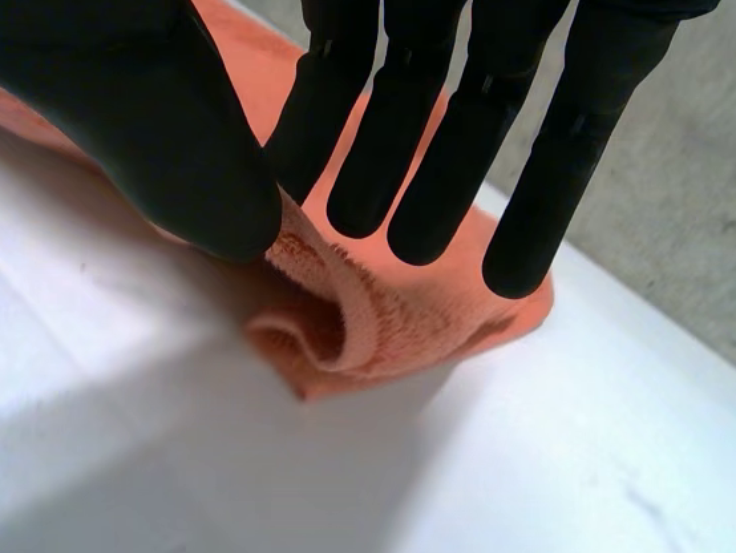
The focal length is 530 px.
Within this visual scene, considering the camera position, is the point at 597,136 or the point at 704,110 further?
the point at 704,110

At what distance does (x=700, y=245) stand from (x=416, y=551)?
0.520 metres

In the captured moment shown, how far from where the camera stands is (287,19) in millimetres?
710

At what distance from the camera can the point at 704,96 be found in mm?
506

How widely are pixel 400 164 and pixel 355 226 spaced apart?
0.065 ft

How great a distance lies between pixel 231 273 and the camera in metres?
0.195

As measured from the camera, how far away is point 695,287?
546mm

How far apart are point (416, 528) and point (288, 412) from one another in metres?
0.049

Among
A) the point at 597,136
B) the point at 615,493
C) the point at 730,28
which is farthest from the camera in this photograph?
the point at 730,28

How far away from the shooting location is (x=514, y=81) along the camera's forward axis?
126 mm

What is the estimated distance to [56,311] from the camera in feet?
0.466

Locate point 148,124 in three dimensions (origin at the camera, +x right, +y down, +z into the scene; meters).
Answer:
(-0.025, -0.018, 0.060)

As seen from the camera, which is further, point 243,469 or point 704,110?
point 704,110

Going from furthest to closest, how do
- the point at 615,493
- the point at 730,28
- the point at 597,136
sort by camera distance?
the point at 730,28 → the point at 615,493 → the point at 597,136

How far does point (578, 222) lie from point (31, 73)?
59.8 cm

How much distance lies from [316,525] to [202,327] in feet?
0.232

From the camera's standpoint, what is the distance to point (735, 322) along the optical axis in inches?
21.06

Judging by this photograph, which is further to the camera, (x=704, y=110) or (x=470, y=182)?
(x=704, y=110)

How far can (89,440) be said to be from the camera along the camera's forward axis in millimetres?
119

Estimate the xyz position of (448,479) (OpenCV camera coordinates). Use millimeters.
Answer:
(26, 66, 172)

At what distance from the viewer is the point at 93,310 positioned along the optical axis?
149mm

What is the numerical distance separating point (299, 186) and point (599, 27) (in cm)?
7.4

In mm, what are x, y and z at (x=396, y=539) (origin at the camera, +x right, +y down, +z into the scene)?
(8, 72, 143)
